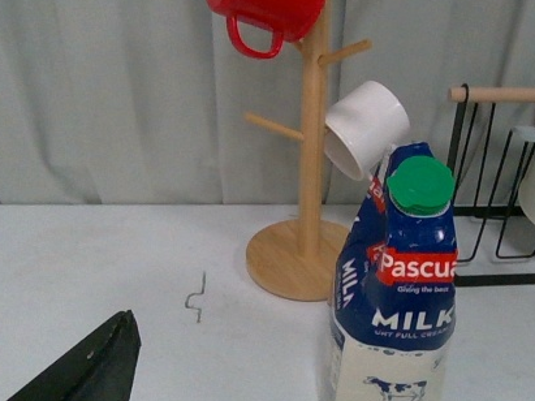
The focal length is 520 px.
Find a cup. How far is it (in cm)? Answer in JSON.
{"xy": [367, 121], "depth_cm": 46.0}
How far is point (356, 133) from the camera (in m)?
0.456
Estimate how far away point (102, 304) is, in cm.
48.0
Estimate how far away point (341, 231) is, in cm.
56.4
